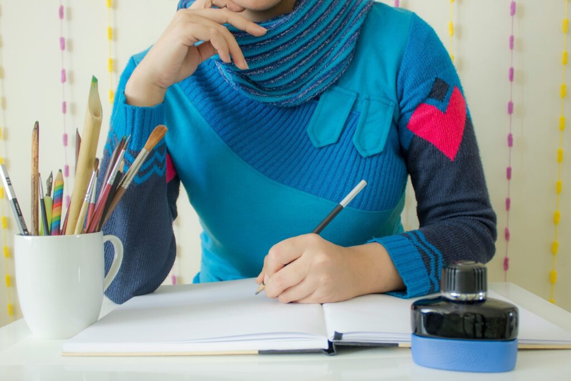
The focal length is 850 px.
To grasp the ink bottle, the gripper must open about 3.2 in.
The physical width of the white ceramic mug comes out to 4.2 in.
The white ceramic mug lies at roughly 30.3 in from the camera.
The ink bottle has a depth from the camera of 25.3 in.
